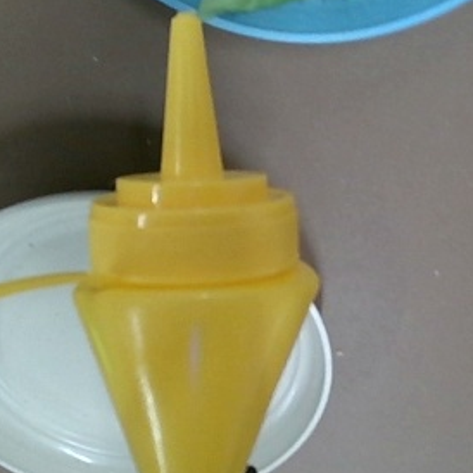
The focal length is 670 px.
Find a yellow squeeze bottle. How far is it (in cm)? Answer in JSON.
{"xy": [195, 296], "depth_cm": 10.9}
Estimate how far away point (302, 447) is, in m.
0.392
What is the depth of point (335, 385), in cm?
36.2
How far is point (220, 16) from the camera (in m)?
0.225
